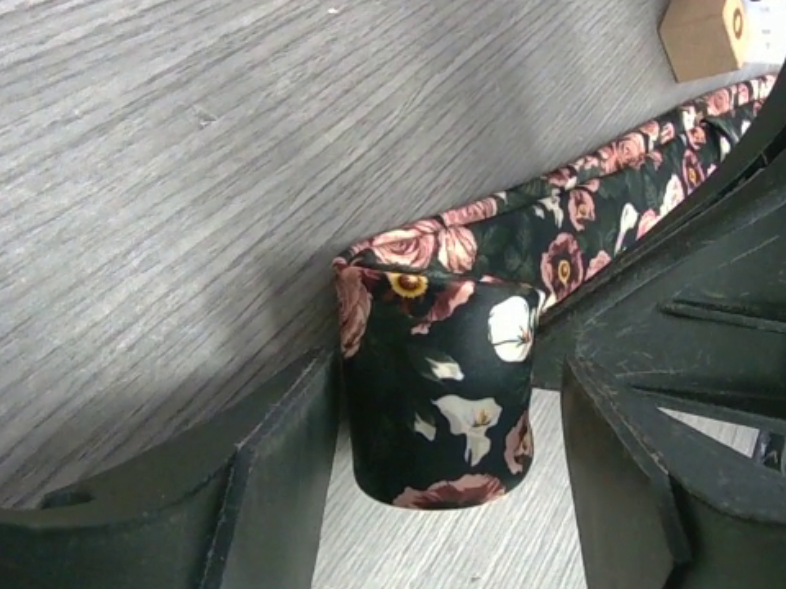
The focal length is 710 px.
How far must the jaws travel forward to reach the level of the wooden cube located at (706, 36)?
20.2 centimetres
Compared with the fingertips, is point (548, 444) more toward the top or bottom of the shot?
bottom
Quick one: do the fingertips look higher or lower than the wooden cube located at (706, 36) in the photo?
lower
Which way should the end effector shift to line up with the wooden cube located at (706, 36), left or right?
right
